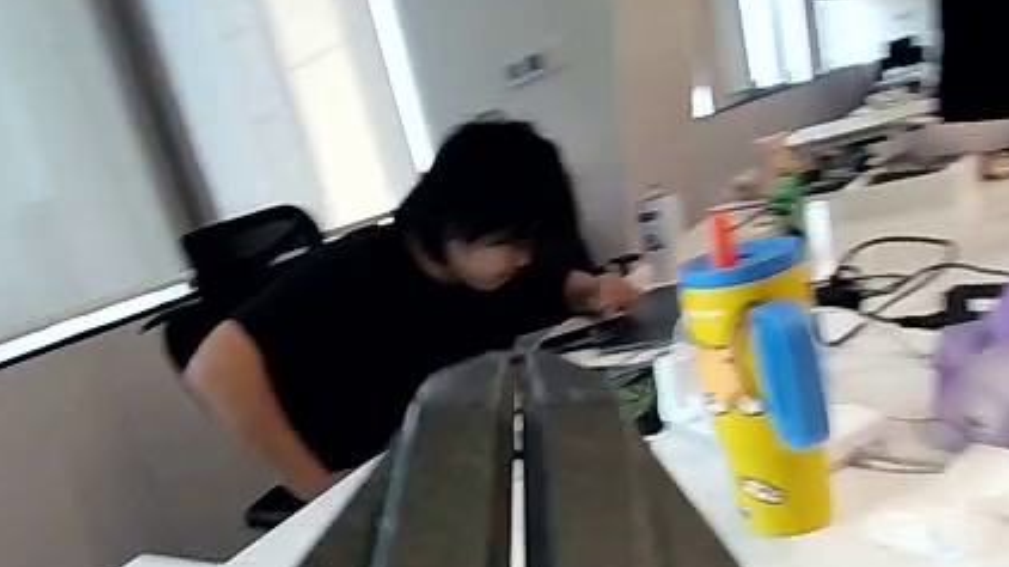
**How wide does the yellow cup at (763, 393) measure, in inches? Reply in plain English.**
To grasp the yellow cup at (763, 393), the gripper must open about 2.8 inches.

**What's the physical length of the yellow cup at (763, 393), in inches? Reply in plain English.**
Lengthwise, the yellow cup at (763, 393) comes in at around 7.4 inches.

